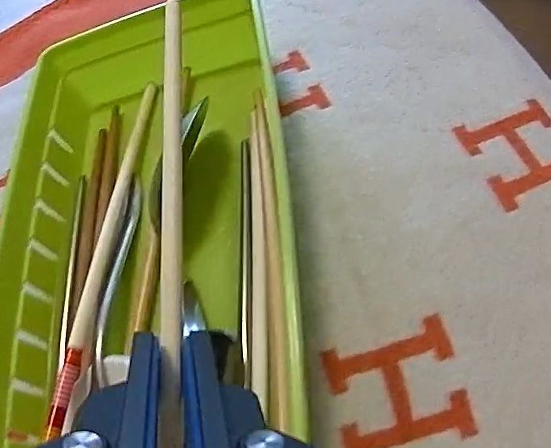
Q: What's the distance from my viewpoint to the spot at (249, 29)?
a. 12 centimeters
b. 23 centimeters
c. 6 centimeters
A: b
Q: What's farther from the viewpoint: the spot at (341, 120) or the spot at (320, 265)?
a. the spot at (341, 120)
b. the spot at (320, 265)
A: a
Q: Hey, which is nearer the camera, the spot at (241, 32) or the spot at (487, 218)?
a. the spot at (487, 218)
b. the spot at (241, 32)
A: a
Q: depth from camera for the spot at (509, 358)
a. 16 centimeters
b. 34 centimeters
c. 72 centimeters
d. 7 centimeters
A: a
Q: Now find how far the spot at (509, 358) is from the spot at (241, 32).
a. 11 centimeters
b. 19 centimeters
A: b
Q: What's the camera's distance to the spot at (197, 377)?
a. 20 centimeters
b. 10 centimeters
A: b
